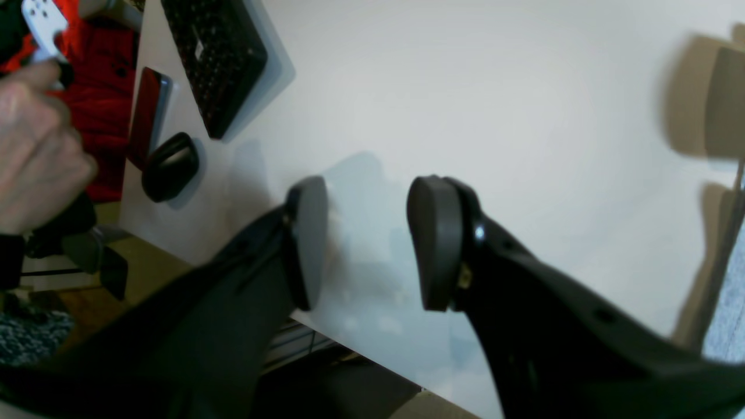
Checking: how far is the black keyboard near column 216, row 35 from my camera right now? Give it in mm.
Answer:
The black keyboard near column 216, row 35 sits about 332 millimeters away.
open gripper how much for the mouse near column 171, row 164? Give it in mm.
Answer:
Just about 57 millimeters.
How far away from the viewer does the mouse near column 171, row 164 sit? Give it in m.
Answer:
The camera is 0.389 meters from the mouse near column 171, row 164.
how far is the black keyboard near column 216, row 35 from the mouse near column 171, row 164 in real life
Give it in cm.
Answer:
Roughly 16.3 centimeters.
